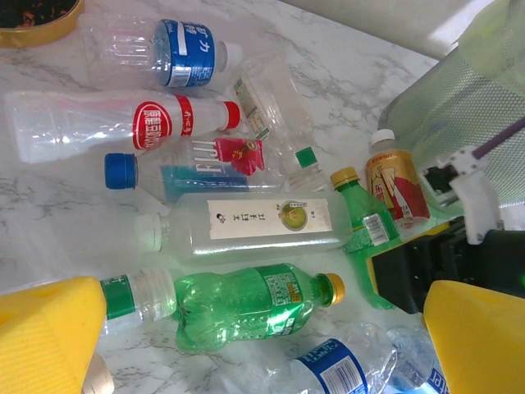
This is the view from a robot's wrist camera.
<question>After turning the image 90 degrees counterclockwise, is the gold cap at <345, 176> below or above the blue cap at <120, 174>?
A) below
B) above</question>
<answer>B</answer>
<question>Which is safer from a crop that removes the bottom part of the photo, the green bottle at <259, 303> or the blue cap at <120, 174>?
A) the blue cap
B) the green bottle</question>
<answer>A</answer>
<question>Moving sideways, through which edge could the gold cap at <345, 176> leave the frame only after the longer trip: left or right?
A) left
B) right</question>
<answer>A</answer>
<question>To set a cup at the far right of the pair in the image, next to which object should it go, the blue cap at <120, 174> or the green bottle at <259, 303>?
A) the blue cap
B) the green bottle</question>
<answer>B</answer>
